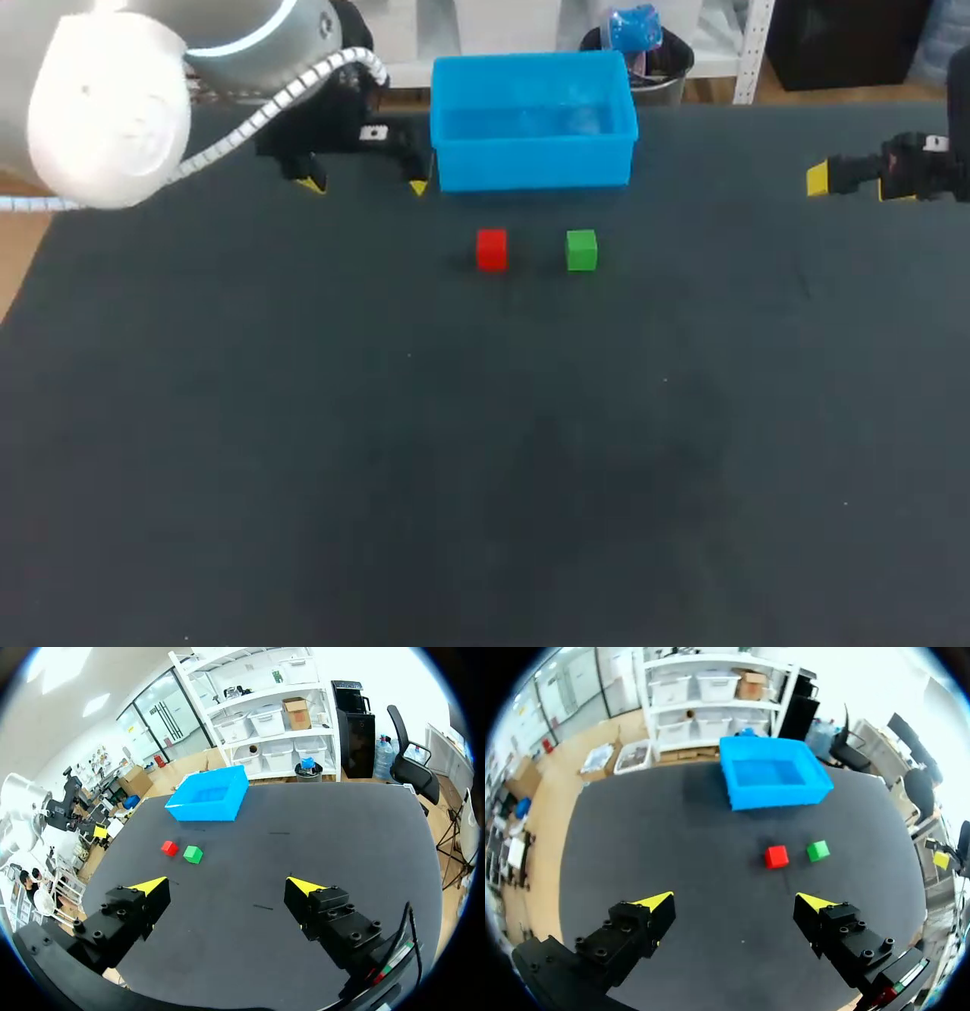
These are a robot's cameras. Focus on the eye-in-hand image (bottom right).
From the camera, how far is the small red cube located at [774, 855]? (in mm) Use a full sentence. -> The z-distance from the camera to the small red cube located at [774, 855] is 265 millimeters.
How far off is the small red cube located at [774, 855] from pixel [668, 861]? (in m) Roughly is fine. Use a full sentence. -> Pixel [668, 861] and the small red cube located at [774, 855] are 0.18 meters apart.
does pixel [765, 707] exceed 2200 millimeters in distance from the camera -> no
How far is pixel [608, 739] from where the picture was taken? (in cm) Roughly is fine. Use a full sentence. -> Pixel [608, 739] appears at a camera distance of 116 centimeters.
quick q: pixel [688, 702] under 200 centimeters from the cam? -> yes
